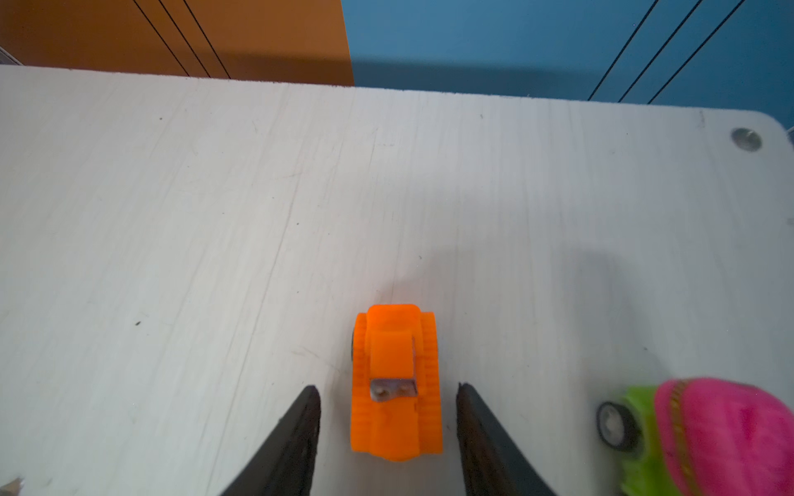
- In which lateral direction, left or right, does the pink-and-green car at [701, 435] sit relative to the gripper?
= right
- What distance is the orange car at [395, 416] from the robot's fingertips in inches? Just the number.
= 0.5
